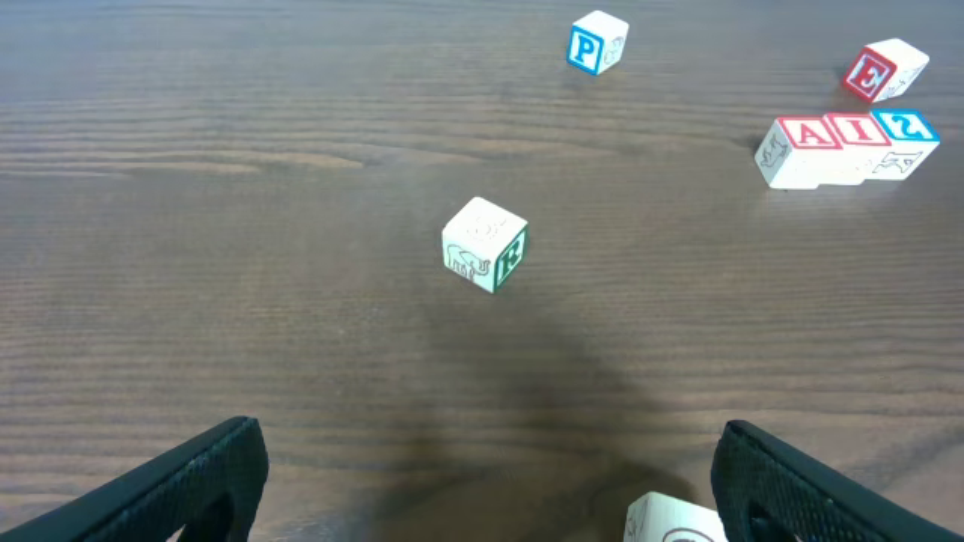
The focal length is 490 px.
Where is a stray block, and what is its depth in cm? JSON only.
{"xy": [889, 65], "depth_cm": 33.0}
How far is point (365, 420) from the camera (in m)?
0.204
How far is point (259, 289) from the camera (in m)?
0.240
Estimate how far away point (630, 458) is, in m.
0.198
